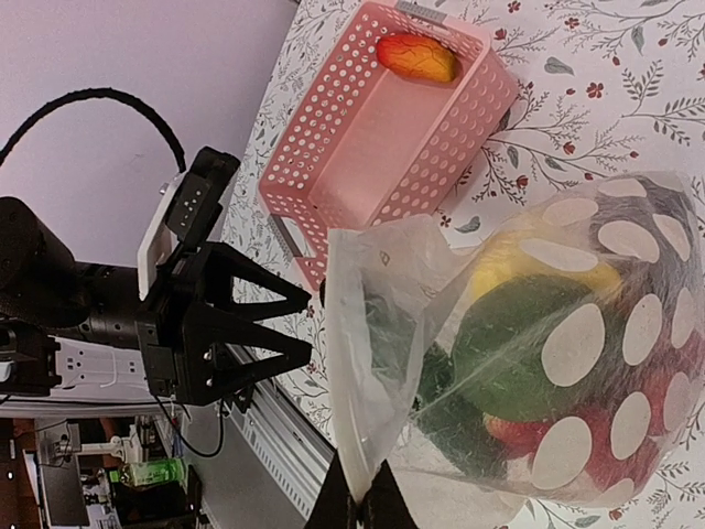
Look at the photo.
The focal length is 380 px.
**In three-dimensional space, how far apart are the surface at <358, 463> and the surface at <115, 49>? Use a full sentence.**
In the real scene, the surface at <358, 463> and the surface at <115, 49> are separated by 76.6 cm, point to point.

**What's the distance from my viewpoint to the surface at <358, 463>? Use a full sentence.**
The distance from the camera to the surface at <358, 463> is 7.5 cm.

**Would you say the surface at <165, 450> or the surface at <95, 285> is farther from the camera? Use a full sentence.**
When the surface at <165, 450> and the surface at <95, 285> are compared by camera distance, the farther is the surface at <165, 450>.

